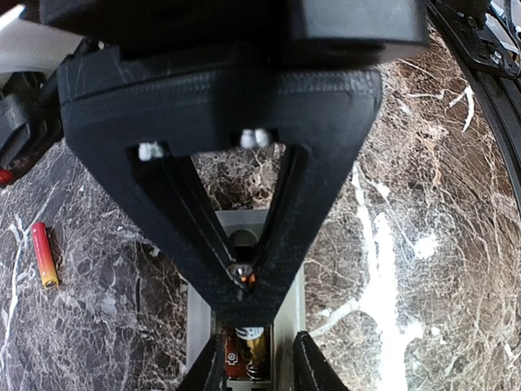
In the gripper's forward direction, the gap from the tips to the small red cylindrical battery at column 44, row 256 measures 0.042 meters.
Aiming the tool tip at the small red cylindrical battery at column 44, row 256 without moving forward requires 0.127 meters to the left and 0.002 meters up.
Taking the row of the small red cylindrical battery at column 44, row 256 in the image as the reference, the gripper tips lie below it.
